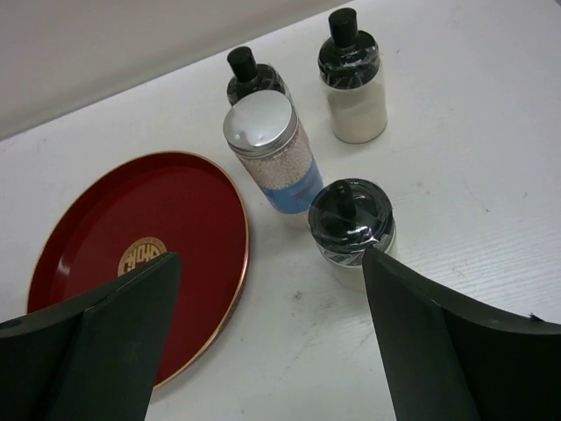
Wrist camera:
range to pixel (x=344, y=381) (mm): 301
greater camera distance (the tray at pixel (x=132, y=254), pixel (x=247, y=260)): tray at pixel (x=132, y=254)
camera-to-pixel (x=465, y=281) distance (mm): 306
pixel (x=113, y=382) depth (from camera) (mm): 91
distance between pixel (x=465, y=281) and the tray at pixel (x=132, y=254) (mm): 373
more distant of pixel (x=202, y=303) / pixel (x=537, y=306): pixel (x=202, y=303)
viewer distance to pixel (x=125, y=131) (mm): 552
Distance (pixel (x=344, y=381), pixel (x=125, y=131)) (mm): 485
